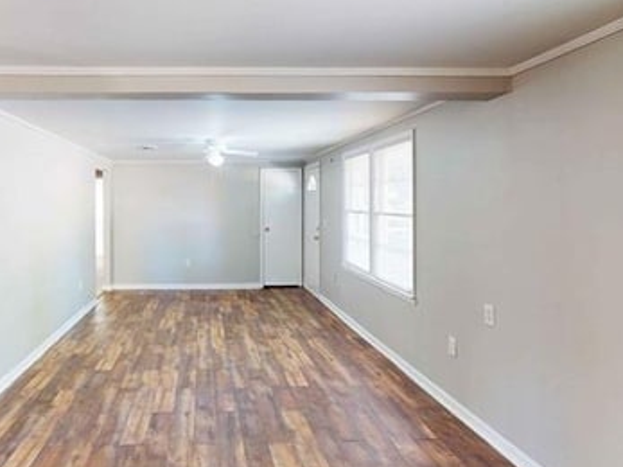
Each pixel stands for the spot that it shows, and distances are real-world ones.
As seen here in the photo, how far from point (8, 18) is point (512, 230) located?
2.82 metres

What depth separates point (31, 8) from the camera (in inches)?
69.6

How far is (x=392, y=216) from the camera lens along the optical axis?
522 centimetres

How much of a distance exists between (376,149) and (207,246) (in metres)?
4.05

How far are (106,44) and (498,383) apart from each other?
2891 mm

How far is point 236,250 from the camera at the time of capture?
870 centimetres

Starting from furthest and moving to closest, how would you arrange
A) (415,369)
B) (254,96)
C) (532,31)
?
1. (415,369)
2. (254,96)
3. (532,31)

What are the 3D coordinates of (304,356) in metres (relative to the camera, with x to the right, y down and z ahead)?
(-0.10, 1.15, 5.04)

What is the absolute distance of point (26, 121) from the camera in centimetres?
403

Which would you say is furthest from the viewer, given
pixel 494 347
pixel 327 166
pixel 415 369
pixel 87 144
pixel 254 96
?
pixel 327 166

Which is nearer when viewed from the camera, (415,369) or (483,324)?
(483,324)

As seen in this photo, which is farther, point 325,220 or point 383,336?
point 325,220

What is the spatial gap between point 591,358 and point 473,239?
116 cm

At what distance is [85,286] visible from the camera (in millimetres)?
6360

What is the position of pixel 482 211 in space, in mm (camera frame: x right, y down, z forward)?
(1047, -150, 3559)

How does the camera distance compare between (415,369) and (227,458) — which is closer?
(227,458)

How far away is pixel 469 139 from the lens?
3671 millimetres

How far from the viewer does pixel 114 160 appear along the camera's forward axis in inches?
312

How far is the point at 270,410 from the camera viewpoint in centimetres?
370

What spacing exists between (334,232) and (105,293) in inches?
147

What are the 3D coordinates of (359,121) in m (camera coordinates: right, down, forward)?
(0.40, -1.00, 4.74)

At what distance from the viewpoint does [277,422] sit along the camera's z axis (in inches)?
138

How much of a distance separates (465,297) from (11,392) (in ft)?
11.1
